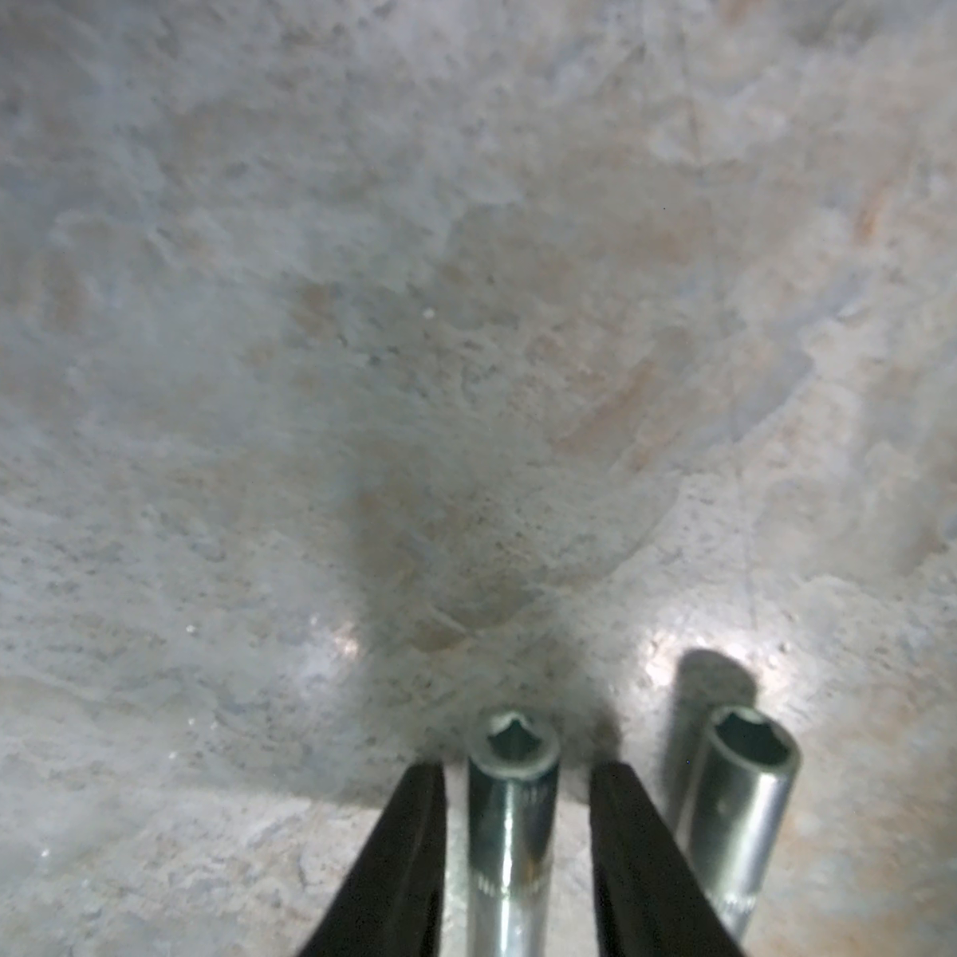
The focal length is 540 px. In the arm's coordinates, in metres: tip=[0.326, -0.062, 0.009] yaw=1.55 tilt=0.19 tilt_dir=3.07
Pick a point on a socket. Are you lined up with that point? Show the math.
Socket: at (512, 836)
Where the gripper would land: (519, 790)
Offset right in the picture ≈ -0.001 m
Offset up in the picture ≈ 0.003 m
Picture right, in the arm's axes = (cos(yaw), sin(yaw)) = (cos(1.55), sin(1.55)) = (0.021, 1.000)
Picture up, in the arm's axes = (-sin(yaw), cos(yaw)) = (-1.000, 0.021)
Move = offset right × picture right + offset up × picture up = -0.001 × (0.021, 1.000) + 0.003 × (-1.000, 0.021) = (-0.003, -0.001) m
Goal = tip + move = (0.326, -0.062) + (-0.003, -0.001) = (0.323, -0.063) m
Length of the move = √((-0.003)² + (-0.001)²) = 0.003 m
Lined up (within 0.02 m)? 0.003 < 0.02, so yes
